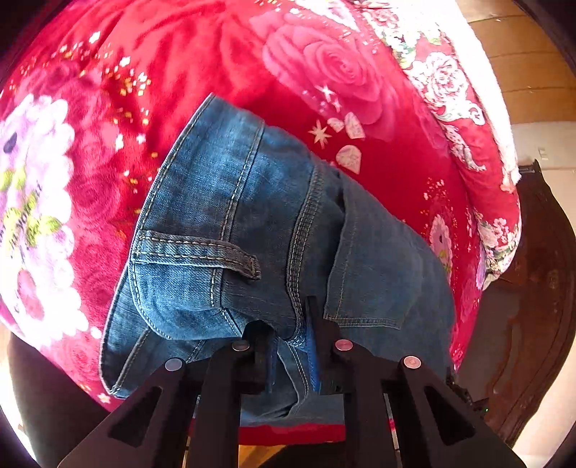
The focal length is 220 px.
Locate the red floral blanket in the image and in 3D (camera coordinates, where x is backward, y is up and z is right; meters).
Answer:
(396, 180), at (-0.286, 0.087, 0.154)

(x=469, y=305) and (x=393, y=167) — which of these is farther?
(x=469, y=305)

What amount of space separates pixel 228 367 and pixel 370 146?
0.283 metres

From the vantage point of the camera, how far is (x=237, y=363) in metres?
0.066

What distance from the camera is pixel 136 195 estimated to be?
11.5 cm

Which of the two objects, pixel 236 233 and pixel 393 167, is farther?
pixel 393 167

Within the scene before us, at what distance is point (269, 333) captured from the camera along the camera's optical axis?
84 millimetres

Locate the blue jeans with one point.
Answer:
[230, 223]

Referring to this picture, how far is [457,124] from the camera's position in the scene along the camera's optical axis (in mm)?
397

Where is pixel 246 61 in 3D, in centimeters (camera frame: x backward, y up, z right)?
(-16.3, 17.8, -4.4)

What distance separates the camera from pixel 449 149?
1.552 ft

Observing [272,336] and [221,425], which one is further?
[272,336]

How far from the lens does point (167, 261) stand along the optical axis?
0.073 metres

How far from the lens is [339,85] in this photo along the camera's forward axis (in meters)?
0.239

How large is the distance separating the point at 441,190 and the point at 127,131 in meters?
0.549

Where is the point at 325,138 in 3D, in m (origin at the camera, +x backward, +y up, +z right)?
(-0.212, 0.107, 0.037)

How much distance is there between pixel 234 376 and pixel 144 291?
0.047 m

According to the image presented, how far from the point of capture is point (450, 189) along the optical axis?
45.0 centimetres
